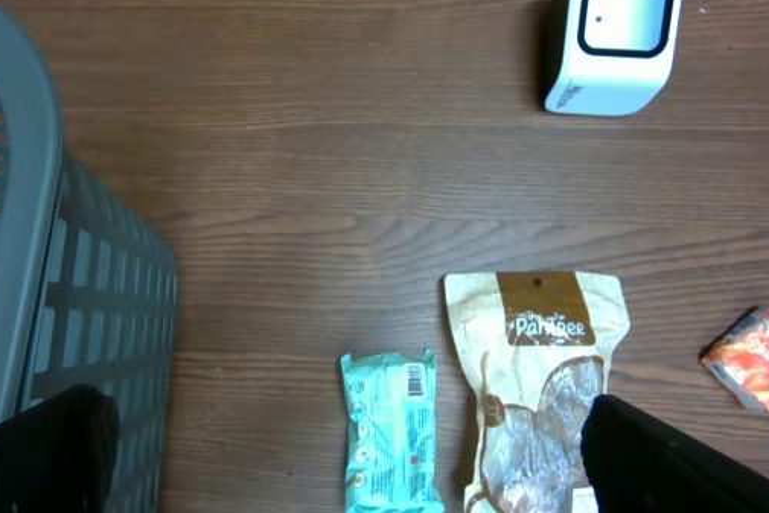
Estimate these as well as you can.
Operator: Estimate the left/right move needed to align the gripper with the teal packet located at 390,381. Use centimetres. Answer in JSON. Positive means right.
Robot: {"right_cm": 4}
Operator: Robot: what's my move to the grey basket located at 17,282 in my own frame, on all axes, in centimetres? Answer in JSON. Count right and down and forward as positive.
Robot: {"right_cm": -9, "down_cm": 0, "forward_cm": 4}
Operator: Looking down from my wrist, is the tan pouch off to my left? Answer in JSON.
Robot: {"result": false}
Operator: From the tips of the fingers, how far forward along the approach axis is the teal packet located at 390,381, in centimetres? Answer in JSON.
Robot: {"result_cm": 24}
